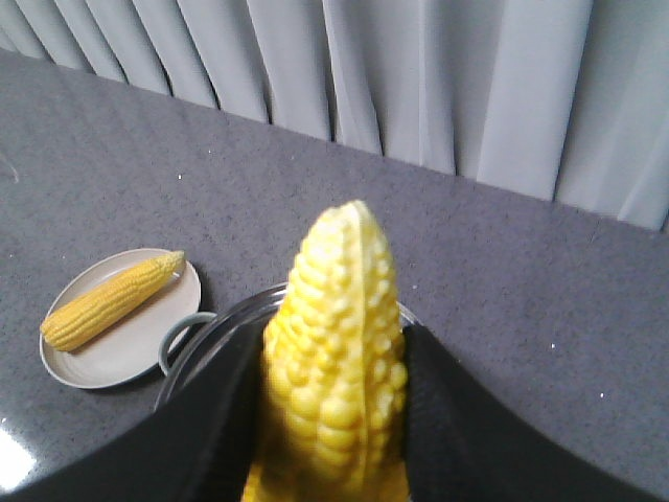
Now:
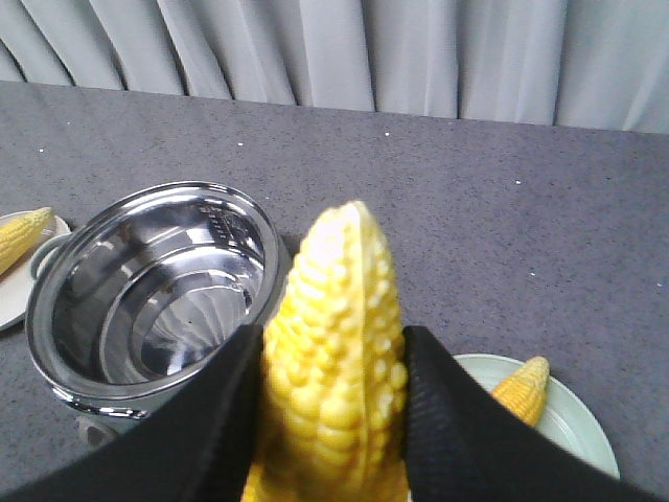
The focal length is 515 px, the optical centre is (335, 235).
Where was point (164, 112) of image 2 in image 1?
[309, 155]
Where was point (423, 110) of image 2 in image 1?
[620, 213]
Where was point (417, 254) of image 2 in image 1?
[605, 415]
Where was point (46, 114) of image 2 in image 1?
[189, 135]
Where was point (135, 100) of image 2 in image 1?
[280, 136]
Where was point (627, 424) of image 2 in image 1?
out of view
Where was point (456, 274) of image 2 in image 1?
[657, 458]
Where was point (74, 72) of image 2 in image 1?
[223, 95]
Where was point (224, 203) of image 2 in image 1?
hidden
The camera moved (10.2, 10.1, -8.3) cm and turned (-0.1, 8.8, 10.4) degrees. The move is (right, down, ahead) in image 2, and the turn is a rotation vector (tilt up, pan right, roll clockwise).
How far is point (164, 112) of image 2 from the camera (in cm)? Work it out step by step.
Match in image 1: (309, 155)
Lens distortion: small
Without the rotation = (309, 155) rotated by (0.1, -8.8, -10.4) degrees = (214, 166)
Disparity in y = 166 - 112 = 54 px
Pixels from centre = 166 - 235 = -69 px
Depth = (focal length * move down - pixels from centre * move ahead) / disparity = (515 * 10.1 - (-69) * (-8.3)) / 54 = (5201.5 - 572.7) / 54 = 4628.8 / 54 = 85.7 cm
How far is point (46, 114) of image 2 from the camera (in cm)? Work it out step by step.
Match in image 1: (189, 135)
Lens distortion: small
Without the rotation = (189, 135) rotated by (0.1, -8.8, -10.4) degrees = (82, 165)
Disparity in y = 165 - 114 = 51 px
Pixels from centre = 165 - 235 = -70 px
Depth = (focal length * move down - pixels from centre * move ahead) / disparity = (515 * 10.1 - (-70) * (-8.3)) / 51 = (5201.5 - 581) / 51 = 4620.5 / 51 = 90.6 cm
